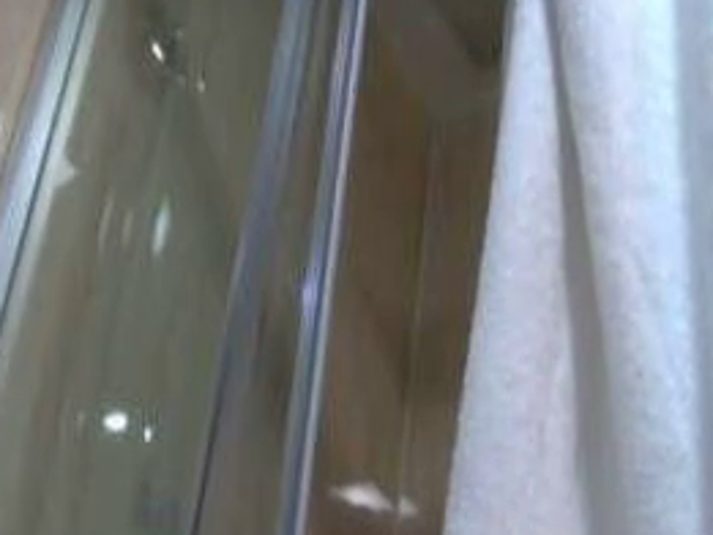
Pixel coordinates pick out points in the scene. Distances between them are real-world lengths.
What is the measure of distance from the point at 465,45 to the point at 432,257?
453 mm

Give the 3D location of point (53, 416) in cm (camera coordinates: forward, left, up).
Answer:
(98.5, 34.6, -12.6)

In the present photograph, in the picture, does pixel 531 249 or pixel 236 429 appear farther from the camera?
pixel 236 429

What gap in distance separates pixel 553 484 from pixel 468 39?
0.96 metres

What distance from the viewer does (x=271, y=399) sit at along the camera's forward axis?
69.6 centimetres

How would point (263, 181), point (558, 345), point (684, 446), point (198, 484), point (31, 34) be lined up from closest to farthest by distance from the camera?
point (684, 446) → point (558, 345) → point (198, 484) → point (263, 181) → point (31, 34)

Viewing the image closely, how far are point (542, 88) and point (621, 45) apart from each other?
57 mm

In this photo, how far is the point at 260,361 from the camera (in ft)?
2.34

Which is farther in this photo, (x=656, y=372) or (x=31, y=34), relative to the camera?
(x=31, y=34)

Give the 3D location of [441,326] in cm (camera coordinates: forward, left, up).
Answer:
(173.1, -16.0, -8.7)

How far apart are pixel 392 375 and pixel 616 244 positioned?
3.635ft

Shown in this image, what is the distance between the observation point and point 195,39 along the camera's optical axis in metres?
1.27

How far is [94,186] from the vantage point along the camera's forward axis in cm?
110.9

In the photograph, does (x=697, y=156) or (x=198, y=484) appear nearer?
(x=697, y=156)

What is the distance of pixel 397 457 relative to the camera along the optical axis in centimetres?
164.0

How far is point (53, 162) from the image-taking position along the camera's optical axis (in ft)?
3.47

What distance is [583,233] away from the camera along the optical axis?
610 millimetres

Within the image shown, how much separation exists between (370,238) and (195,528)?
107.0 cm

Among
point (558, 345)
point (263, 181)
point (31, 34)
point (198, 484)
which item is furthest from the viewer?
point (31, 34)

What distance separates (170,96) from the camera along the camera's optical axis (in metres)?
1.25

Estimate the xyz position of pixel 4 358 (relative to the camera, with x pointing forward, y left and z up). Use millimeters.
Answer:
(950, 387, -75)

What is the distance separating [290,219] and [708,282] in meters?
0.35

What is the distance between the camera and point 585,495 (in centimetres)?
55.9
